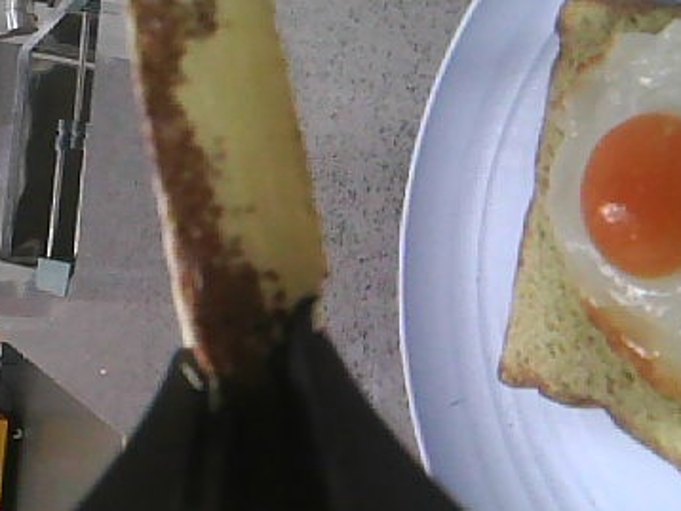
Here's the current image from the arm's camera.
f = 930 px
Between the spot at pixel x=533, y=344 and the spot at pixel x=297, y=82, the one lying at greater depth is the spot at pixel x=297, y=82.
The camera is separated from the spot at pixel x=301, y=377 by 10.2 cm.
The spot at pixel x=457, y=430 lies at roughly 31.2 cm from the camera.
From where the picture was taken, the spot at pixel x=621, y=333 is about 24.0 cm away.
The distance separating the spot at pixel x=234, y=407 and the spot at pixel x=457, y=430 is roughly 21.5 cm.
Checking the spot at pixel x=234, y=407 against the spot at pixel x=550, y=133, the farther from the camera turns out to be the spot at pixel x=550, y=133.
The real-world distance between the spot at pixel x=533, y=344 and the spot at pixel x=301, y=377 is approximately 18.5 cm.
